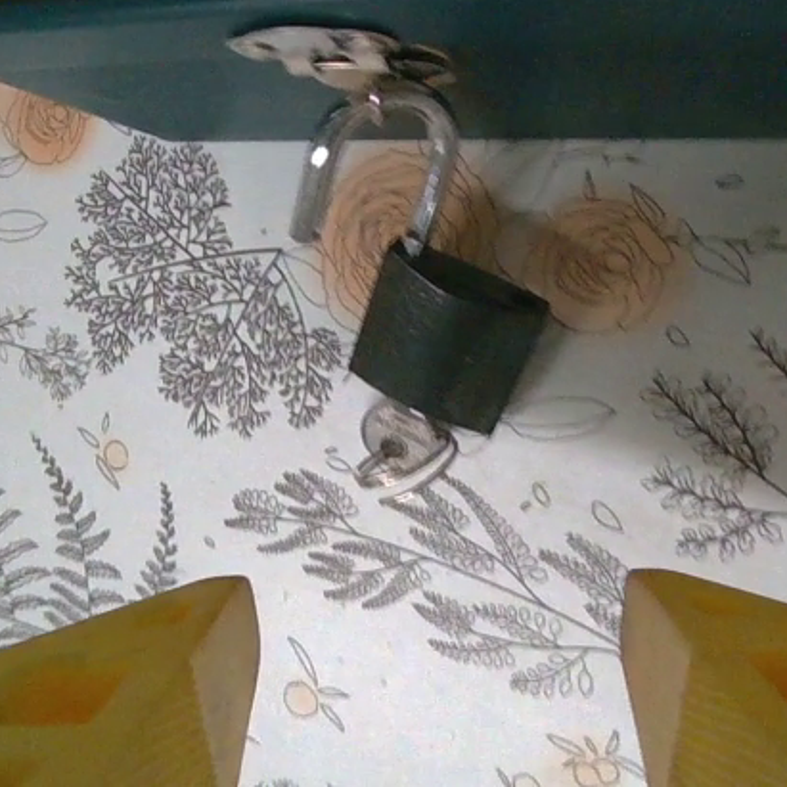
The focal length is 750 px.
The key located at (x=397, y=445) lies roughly 2.6 inches from the fingertips.
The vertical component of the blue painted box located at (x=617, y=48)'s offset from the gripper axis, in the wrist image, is 2.5 inches up.
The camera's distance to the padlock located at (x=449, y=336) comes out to 5.2 inches.
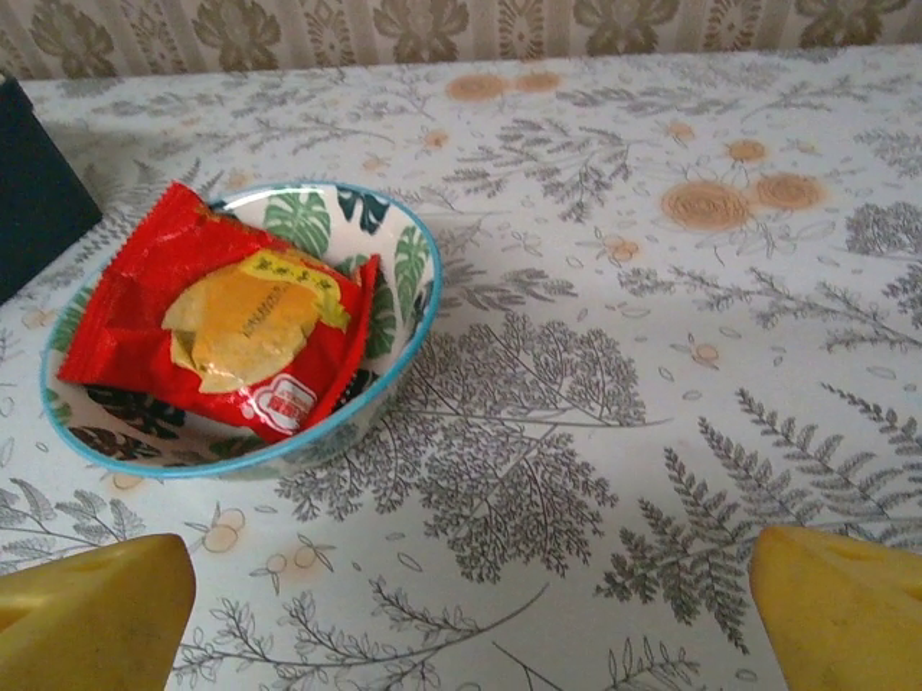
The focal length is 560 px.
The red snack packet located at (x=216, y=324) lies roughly 4.9 inches from the fingertips.
